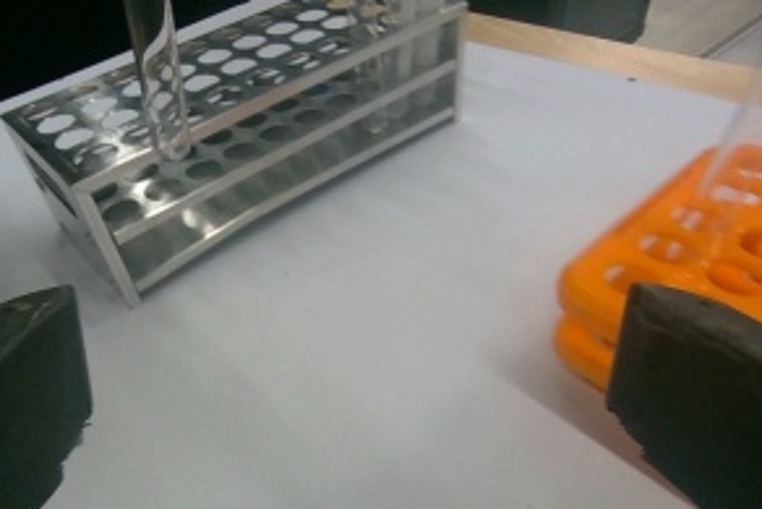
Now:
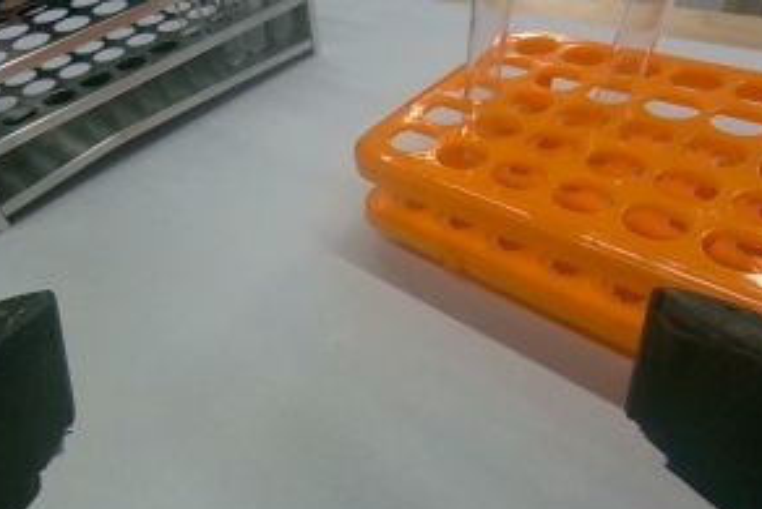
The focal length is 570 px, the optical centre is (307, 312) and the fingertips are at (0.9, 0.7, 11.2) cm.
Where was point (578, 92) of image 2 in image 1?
out of view
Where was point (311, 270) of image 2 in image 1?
[483, 397]
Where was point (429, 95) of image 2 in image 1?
[647, 218]
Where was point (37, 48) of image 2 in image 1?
[194, 122]
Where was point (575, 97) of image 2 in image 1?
out of view
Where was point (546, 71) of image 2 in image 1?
out of view
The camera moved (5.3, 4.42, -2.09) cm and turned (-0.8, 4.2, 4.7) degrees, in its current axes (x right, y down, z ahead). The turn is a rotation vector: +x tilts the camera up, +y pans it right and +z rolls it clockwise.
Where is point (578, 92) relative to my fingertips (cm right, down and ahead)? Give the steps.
In image 1: out of view, so can't triangulate
Depth ≈ 22.3 cm
Right of the camera = (x − centre x) × depth / focal length = (578 − 307) × 22.3 / 570 = 10.6 cm
Down from the camera = (y − centre y) × depth / focal length = (92 − 312) × 22.3 / 570 = -8.6 cm
From the fingertips = (right, down, depth) − fingertips = (10.6, -8.6, 22.3) − (0.9, 0.7, 11.2) = (9.7, -9.3, 11.1) cm
Between the fingers? no
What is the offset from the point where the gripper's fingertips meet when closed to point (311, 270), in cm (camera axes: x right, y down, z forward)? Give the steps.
In image 1: (483, 397)
Lens distortion: small
Without the rotation = (483, 397) rotated by (0.8, -4.2, -4.7) degrees = (444, 375)
Parallax in x = 444 − 311 = 133 px
Pixels from centre = 444 − 307 = 137 px
Depth = (focal length × move right − pixels from centre × move ahead) / parallax = (570 × 5.3 − 137 × (-2.09)) / 133 = (3021 − (-286.33)) / 133 = 3307.33 / 133 = 24.9 cm
Right of the camera = (x − centre x) × depth / focal length = (311 − 307) × 24.9 / 570 = 0.2 cm
Down from the camera = (y − centre y) × depth / focal length = (270 − 312) × 24.9 / 570 = -1.8 cm
From the fingertips = (right, down, depth) − fingertips = (0.2, -1.8, 24.9) − (0.9, 0.7, 11.2) = (-0.7, -2.5, 13.7) cm
Between the fingers? no
